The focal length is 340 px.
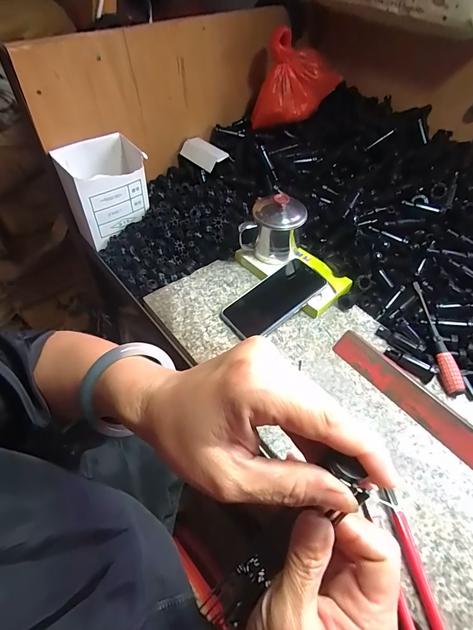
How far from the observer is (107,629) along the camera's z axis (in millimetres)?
242

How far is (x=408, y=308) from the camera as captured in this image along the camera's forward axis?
0.505 metres

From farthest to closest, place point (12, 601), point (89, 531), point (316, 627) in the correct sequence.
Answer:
point (89, 531) > point (12, 601) > point (316, 627)

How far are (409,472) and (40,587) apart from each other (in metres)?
0.358

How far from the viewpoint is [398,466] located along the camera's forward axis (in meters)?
0.380

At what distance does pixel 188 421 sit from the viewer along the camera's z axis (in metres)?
0.154

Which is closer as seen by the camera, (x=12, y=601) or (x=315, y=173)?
(x=12, y=601)

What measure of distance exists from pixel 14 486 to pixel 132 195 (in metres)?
0.464

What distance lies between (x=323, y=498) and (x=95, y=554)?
0.221 metres

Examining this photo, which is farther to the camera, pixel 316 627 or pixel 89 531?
pixel 89 531

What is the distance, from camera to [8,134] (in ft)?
2.726

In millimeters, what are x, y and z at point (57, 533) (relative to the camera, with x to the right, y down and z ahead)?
(-130, 159, 244)

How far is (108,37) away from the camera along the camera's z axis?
1.517 ft

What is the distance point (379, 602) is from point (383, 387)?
0.303m

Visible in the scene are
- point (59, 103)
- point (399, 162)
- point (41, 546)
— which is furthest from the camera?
point (399, 162)

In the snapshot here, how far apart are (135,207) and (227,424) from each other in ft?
1.735

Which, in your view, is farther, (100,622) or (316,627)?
(100,622)

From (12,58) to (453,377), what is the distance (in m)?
0.684

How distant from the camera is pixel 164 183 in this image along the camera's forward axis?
2.188ft

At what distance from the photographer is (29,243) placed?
3.301 ft

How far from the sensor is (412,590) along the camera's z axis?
1.020 ft

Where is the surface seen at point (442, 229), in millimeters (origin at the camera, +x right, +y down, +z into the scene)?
(326, -136, 533)

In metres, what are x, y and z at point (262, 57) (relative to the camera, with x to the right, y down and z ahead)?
(0.051, -0.506, 0.660)
